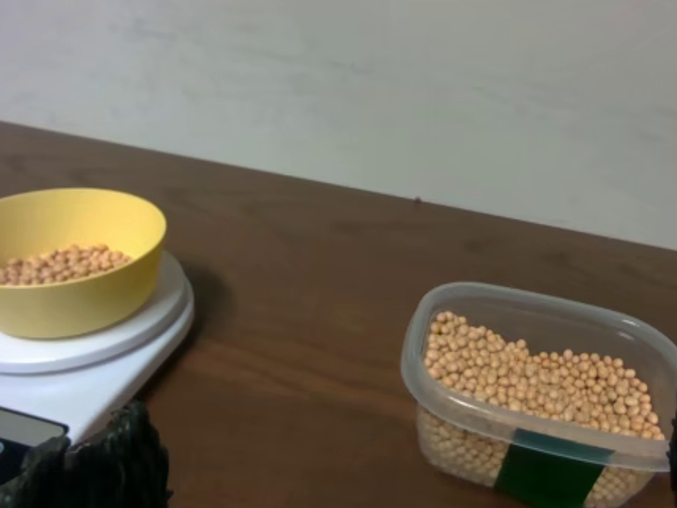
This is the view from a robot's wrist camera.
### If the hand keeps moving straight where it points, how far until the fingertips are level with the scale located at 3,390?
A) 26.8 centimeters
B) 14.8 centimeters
B

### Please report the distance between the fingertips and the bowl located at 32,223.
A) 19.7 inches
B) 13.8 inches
B

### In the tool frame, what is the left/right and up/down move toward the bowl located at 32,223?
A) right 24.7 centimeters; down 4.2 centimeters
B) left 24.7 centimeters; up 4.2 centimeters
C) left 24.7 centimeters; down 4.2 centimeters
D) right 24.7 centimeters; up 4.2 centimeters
C

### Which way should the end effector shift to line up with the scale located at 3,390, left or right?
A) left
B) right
A

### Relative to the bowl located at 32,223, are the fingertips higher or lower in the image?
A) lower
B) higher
A

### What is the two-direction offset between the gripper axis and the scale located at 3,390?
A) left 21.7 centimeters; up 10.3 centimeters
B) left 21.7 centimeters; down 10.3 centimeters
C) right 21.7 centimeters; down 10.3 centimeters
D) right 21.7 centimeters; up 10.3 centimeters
B

